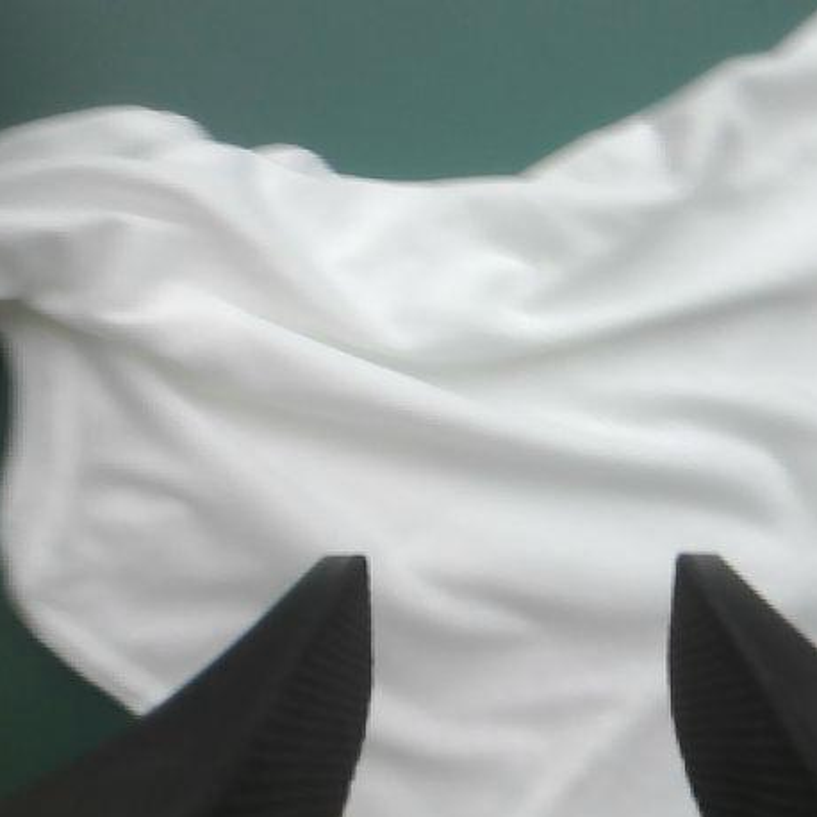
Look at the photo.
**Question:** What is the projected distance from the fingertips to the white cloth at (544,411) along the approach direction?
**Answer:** 19.7 cm

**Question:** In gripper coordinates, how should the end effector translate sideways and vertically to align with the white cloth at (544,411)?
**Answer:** right: 1.0 cm, down: 5.1 cm

